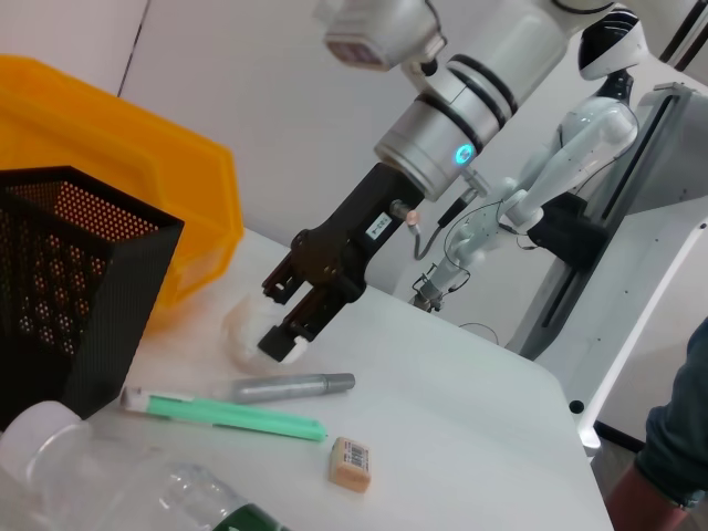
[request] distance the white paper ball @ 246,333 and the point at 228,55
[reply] 434 mm
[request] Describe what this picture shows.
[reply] A robot arm with a black gripper reaches toward a crumpled whitish item on a white table that also holds a plastic bottle, a marker, a mesh holder and a bin, with another robot arm behind.
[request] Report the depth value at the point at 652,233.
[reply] 1846 mm
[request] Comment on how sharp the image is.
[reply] Somewhat soft, with blur in places.
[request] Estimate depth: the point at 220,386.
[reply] 435 mm
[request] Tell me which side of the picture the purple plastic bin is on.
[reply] The bin is yellow-orange, not purple; it's on the left.
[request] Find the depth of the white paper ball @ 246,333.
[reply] 471 mm
